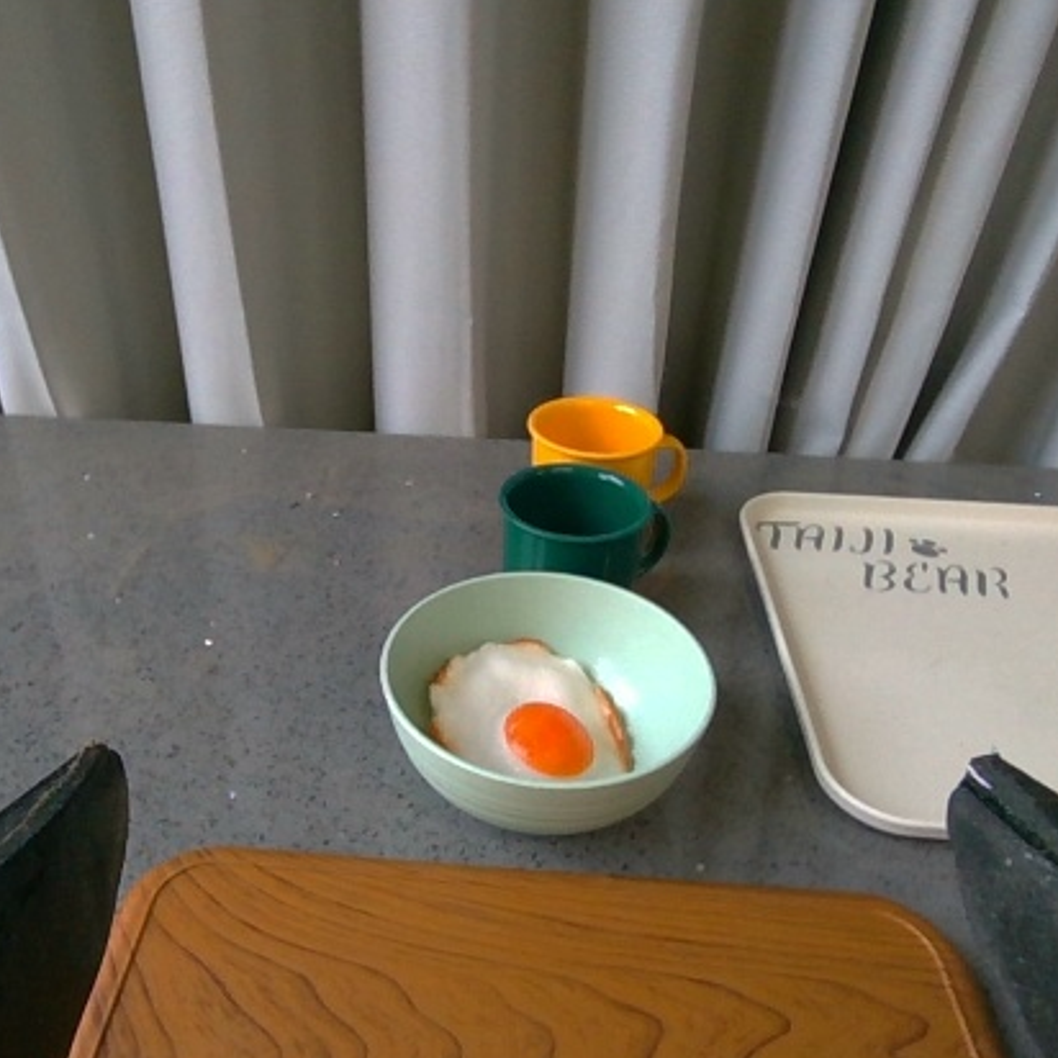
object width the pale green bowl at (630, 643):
12.3 cm
